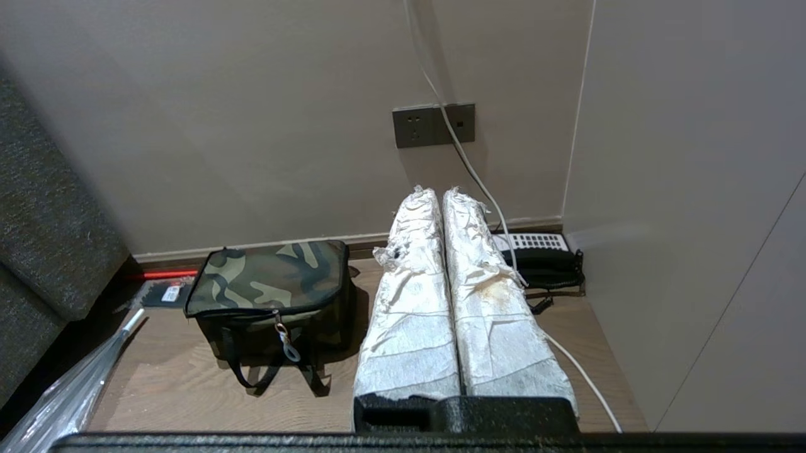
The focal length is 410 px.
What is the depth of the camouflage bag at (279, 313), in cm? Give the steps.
Physical size: about 33.2 cm
Opposite edges: (184, 307), (353, 319)
Size in pixels = sqrt((353 - 184)^2 + (319 - 307)^2) = 169 px
Distance from the camera = focal length * physical size / size in pixels = 410 * 33.2 / 169 = 80.5 cm
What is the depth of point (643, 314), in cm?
68.1
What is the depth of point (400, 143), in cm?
90.4
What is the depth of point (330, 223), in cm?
105.2
